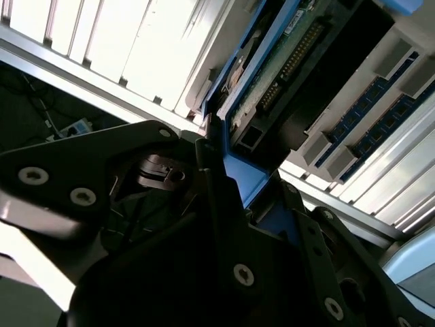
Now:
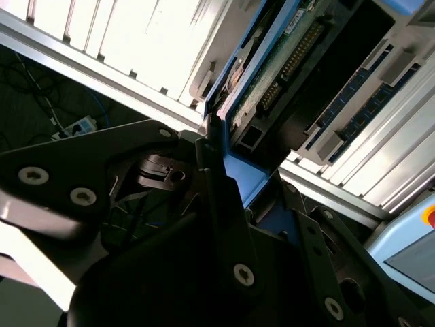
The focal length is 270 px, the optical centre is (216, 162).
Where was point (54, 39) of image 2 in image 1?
[33, 42]
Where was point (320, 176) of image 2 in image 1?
[329, 193]
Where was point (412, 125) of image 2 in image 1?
[432, 140]
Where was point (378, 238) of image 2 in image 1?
[391, 259]
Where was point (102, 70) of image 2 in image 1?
[88, 77]
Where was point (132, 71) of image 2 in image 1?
[122, 78]
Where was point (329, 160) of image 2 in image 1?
[341, 178]
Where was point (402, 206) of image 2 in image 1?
[417, 225]
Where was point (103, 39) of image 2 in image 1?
[89, 41]
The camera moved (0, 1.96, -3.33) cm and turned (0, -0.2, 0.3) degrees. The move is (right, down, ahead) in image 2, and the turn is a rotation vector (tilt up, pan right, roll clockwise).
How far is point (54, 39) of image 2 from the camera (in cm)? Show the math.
In image 1: (33, 42)
Lens distortion: small
Without the rotation = (33, 42) rotated by (0, 0.2, -0.3) degrees = (34, 43)
Shift in x = 34 - 54 = -20 px
Pixels from centre = 34 - 216 = -182 px
Depth = (focal length × move right - pixels from centre × move ahead) / shift = (270 × 0 - (-182) × (-3.33)) / (-20) = (0 - 606.06) / (-20) = -606.06 / (-20) = 30.3 cm
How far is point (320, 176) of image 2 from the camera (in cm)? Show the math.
In image 1: (329, 193)
Lens distortion: small
Without the rotation = (329, 193) rotated by (0, 0.2, -0.3) degrees = (330, 192)
Shift in y = 192 - 176 = 16 px
Pixels from centre = 192 - 162 = 30 px
Depth = (focal length × move down - pixels from centre × move ahead) / shift = (270 × 1.96 - 30 × (-3.33)) / 16 = (529.2 - (-99.9)) / 16 = 629.1 / 16 = 39.3 cm
